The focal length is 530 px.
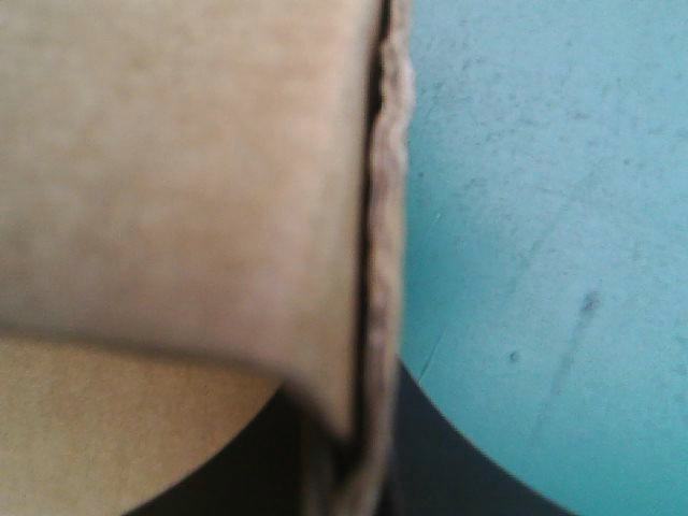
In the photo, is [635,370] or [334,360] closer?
[334,360]

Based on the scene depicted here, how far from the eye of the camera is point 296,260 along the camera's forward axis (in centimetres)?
18.1

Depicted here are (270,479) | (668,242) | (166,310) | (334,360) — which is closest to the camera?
(270,479)

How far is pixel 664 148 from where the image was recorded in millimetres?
218

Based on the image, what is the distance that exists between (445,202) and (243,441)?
0.561ft

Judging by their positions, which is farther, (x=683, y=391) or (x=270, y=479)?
(x=683, y=391)

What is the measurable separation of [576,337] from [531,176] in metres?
0.071

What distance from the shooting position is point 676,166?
0.715 feet

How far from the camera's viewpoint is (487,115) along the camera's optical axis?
22.6 centimetres

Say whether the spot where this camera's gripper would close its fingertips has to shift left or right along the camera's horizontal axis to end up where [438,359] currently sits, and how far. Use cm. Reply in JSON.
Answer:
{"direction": "right", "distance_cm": 4.1}

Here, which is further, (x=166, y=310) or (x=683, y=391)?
(x=683, y=391)

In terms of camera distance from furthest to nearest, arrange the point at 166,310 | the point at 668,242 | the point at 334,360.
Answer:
1. the point at 668,242
2. the point at 166,310
3. the point at 334,360

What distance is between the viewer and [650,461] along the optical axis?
228mm

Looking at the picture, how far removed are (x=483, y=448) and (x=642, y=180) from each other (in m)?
0.133

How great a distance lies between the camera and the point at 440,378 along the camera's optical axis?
0.237 meters

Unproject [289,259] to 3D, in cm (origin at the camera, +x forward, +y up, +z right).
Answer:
(18.1, -0.9, -1.8)

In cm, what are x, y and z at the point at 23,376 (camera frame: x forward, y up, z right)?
(20.4, -5.5, -12.2)

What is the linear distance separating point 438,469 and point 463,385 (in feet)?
0.572

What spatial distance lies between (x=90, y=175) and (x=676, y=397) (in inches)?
9.71

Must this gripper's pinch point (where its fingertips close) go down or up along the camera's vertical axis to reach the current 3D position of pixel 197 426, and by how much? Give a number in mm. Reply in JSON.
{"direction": "down", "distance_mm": 41}

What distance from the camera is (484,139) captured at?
227mm

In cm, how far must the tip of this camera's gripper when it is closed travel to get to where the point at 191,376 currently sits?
10.0

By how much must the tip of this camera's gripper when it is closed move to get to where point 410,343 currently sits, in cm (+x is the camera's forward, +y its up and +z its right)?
(11.5, -1.7, 2.9)

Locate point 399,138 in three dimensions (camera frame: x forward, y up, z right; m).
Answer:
(0.227, 0.041, 0.024)

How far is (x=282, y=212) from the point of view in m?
0.182

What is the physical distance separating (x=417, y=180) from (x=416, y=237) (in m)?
0.025

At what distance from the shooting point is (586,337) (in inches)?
8.96
